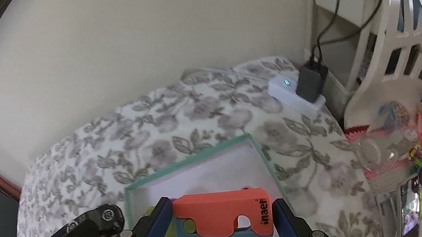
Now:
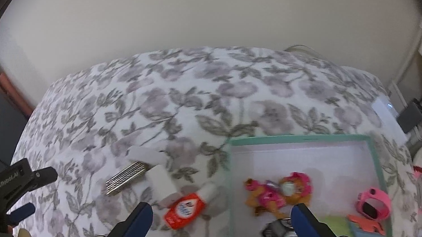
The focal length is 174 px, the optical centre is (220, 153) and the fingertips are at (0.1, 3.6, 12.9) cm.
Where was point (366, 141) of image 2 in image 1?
[250, 139]
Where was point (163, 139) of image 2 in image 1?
[99, 197]
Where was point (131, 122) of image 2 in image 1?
[80, 190]
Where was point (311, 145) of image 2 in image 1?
[190, 167]
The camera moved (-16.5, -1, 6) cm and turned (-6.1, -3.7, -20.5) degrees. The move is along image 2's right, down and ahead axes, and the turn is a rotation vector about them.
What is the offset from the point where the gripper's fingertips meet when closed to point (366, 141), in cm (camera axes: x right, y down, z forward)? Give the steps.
Match in image 1: (250, 139)
Lens distortion: too large to triangulate
Depth by eye ~ 20.8 cm
Right of the camera ~ 23.9 cm
Down from the camera ~ -2.0 cm
Offset = (right, down, depth) - fingertips = (23.9, -2.0, 20.8) - (0.1, 3.6, 12.9) = (23.8, -5.6, 7.9) cm
Would closing now pinch that exact spot? no
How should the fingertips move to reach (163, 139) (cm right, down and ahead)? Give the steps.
Match in image 1: (99, 197)
Lens distortion: too large to triangulate
Depth by eye ~ 25.9 cm
Right of the camera ~ -8.8 cm
Down from the camera ~ -2.2 cm
Offset = (right, down, depth) - fingertips = (-8.8, -2.2, 25.9) - (0.1, 3.6, 12.9) = (-8.9, -5.8, 13.0) cm
Would closing now pinch that exact spot? no
